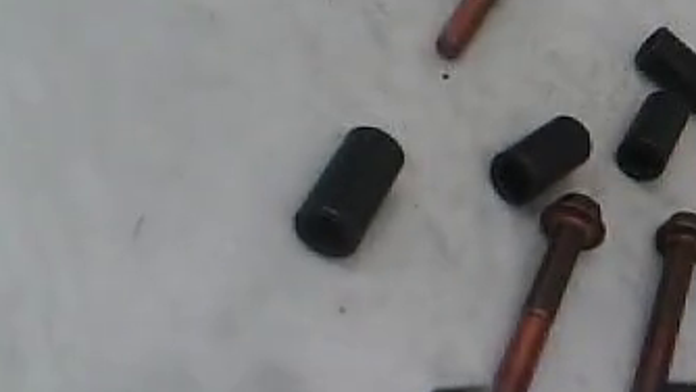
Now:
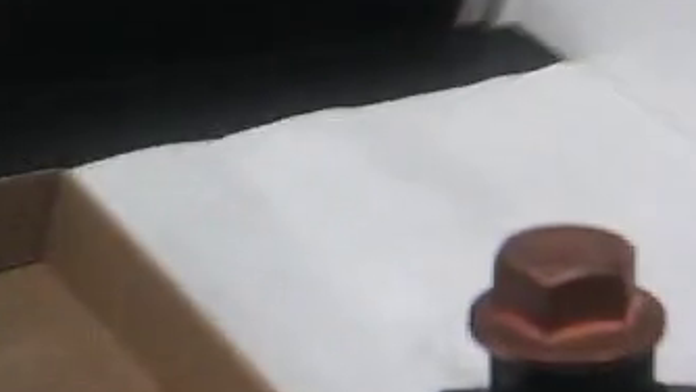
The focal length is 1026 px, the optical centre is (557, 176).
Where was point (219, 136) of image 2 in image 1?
out of view
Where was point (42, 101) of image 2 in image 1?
out of view
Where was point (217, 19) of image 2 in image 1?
out of view
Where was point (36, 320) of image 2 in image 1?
out of view
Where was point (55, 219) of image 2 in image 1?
out of view
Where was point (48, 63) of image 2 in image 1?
out of view
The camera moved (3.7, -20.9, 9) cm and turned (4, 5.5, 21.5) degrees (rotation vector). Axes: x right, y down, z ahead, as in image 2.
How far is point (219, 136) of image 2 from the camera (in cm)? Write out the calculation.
Same point in image 1: out of view, so can't triangulate
Depth ~ 50.6 cm
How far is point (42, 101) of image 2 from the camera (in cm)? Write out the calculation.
Same point in image 1: out of view, so can't triangulate
Depth ~ 47.8 cm
